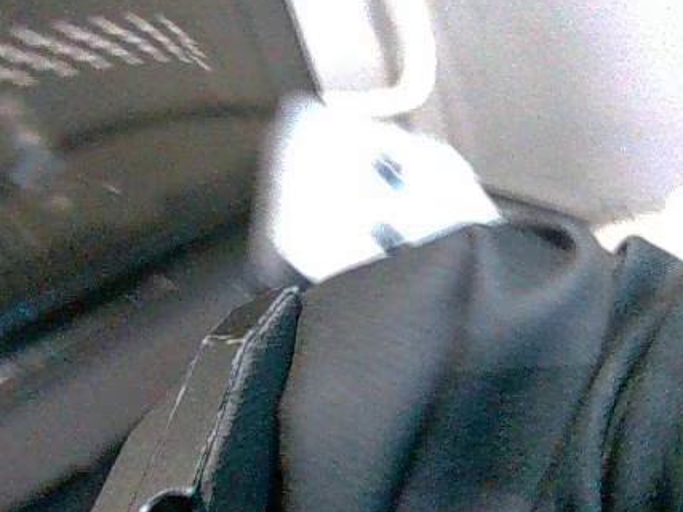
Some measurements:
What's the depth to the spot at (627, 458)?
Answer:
8.7 cm.
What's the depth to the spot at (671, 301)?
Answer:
9.9 cm.
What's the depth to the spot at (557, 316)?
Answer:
9.7 cm.
